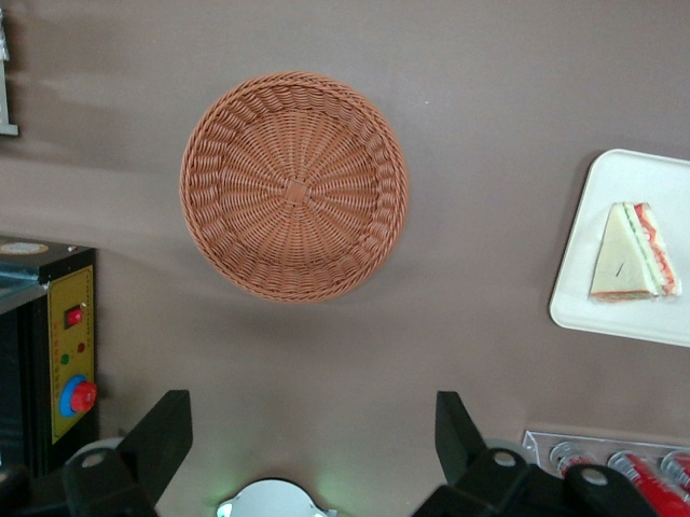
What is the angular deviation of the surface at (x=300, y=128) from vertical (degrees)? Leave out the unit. 89
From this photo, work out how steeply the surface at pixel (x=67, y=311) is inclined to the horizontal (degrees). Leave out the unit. 89
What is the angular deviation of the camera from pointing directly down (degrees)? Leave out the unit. 13
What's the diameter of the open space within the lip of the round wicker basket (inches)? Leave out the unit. 10.8
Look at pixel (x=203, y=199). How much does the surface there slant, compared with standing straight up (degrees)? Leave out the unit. 36
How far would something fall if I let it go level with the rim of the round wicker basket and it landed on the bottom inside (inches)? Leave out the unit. 1.7
